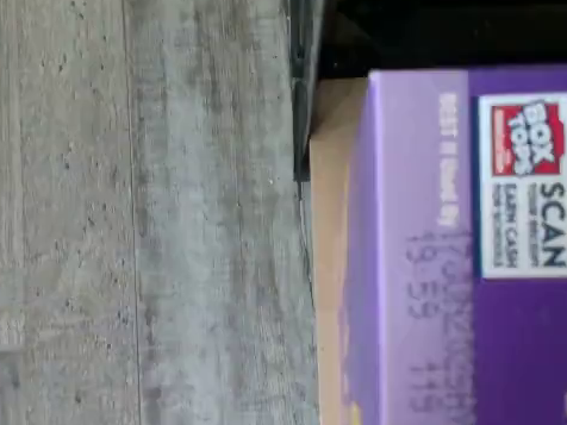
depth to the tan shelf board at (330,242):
0.297 m
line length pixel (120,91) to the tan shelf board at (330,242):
0.153 m
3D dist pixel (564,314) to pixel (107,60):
0.327 m
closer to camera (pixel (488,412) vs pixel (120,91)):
Pixel (488,412)
